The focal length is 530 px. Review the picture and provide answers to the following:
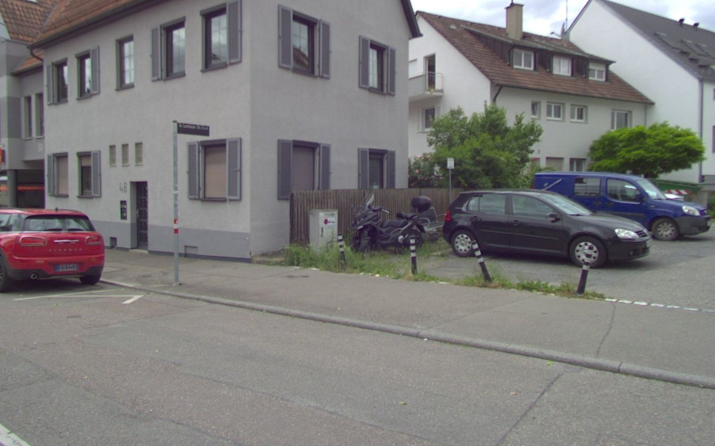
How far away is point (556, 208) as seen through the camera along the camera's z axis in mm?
10988

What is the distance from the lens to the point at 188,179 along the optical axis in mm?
13022

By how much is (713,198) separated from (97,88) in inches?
1014

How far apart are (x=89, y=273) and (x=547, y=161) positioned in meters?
23.8

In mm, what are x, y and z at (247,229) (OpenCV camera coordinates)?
(-2511, 143, 11873)

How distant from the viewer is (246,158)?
38.6 ft

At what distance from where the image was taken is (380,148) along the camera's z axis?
52.8ft

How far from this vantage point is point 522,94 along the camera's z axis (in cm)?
2637

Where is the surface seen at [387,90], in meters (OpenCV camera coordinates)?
(0.91, -3.94, 16.22)

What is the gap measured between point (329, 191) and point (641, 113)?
26.5 metres

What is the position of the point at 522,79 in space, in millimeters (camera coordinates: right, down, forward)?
(8038, -6896, 26566)

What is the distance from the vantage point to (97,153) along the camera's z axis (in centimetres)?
1563

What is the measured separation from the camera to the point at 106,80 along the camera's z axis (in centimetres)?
1515

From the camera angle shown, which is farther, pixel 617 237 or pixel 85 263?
pixel 617 237

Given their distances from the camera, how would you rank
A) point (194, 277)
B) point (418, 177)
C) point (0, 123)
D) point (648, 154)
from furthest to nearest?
point (648, 154) → point (0, 123) → point (418, 177) → point (194, 277)

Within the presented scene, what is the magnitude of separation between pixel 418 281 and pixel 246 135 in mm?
5187

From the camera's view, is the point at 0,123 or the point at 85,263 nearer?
the point at 85,263

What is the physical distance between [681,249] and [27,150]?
22174mm

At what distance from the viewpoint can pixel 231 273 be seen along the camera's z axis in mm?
10576

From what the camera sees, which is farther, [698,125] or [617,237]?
[698,125]

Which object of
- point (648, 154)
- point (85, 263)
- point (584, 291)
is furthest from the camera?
point (648, 154)

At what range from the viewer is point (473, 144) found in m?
17.5

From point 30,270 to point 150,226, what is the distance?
565 cm
